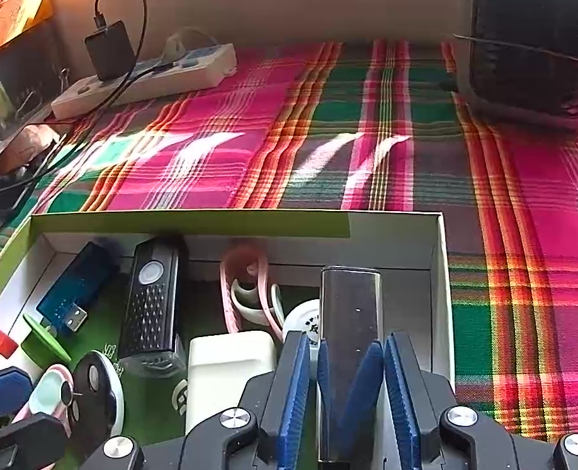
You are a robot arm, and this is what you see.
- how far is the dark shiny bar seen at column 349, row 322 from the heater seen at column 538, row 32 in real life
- 22.8 centimeters
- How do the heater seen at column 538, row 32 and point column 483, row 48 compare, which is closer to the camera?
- The heater seen at column 538, row 32
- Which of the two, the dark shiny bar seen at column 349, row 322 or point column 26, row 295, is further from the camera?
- Point column 26, row 295
